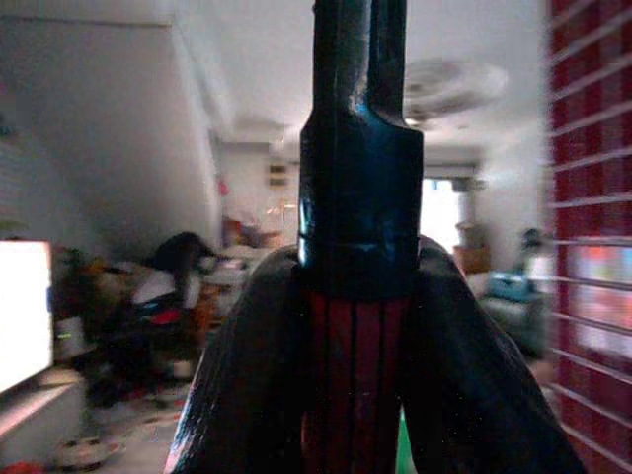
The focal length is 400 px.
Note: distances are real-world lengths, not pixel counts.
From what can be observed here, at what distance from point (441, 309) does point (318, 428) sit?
0.112 ft

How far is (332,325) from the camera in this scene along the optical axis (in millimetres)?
69

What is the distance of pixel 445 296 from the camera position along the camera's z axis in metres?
0.066

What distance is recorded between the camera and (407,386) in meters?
0.070

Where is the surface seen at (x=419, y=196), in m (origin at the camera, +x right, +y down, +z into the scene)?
(0.016, -0.006, 0.066)

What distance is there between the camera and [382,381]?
0.072 meters

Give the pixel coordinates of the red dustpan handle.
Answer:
(353, 375)

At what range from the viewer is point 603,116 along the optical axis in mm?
473

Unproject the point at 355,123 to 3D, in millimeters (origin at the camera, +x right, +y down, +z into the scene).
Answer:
(5, -17, 62)

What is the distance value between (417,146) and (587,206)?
1.758ft

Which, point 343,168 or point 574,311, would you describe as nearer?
point 343,168

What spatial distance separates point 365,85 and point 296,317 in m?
0.039

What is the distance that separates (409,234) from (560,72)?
2.001ft

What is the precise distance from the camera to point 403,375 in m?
0.072

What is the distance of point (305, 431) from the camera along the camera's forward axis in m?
0.078

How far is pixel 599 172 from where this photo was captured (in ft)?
1.574

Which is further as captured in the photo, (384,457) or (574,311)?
(574,311)

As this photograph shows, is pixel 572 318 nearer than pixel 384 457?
No
